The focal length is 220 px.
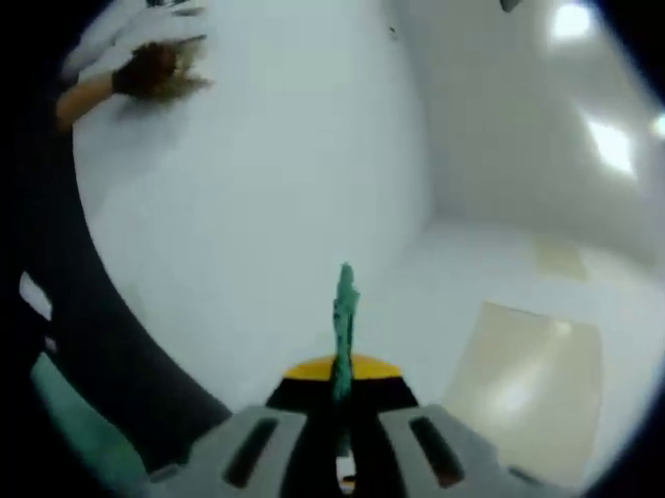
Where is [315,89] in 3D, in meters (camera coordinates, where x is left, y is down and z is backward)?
(0.093, -0.546, -0.582)

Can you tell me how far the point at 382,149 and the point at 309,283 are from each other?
67.0cm

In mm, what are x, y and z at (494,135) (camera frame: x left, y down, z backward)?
(-946, -731, -979)

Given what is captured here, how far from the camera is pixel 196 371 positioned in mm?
450

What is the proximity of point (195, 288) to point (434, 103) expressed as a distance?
5.211ft

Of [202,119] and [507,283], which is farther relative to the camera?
[507,283]

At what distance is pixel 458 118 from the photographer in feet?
3.514

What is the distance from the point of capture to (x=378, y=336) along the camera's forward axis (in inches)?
29.27

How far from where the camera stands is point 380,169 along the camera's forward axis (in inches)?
36.39

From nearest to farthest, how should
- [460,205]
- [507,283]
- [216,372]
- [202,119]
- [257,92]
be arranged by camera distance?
[202,119] → [257,92] → [216,372] → [507,283] → [460,205]

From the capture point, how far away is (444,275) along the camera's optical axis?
95.8cm

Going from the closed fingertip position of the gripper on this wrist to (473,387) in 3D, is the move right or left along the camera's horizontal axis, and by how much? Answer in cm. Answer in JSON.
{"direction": "right", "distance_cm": 38.5}

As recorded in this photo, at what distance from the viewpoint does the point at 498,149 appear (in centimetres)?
101.5

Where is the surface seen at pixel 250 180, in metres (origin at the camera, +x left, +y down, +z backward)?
(0.240, -0.187, -0.512)

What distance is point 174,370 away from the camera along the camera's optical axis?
0.350m

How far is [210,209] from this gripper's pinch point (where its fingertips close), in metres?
0.476

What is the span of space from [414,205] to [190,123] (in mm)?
1172

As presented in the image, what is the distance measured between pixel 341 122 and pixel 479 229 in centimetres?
111.9

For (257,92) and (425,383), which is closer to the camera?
(257,92)

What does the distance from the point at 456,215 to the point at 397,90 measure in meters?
0.996

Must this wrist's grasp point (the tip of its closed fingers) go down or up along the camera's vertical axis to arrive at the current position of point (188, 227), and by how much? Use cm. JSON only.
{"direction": "up", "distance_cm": 10.6}

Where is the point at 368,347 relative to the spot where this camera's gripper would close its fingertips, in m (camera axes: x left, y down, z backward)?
(-0.091, 0.284, -0.588)

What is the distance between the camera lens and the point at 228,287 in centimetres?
51.5

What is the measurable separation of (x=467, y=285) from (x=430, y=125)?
108.3cm

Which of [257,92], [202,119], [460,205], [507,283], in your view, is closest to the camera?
[202,119]

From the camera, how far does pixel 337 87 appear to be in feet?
2.112

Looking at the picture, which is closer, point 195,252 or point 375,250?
point 195,252
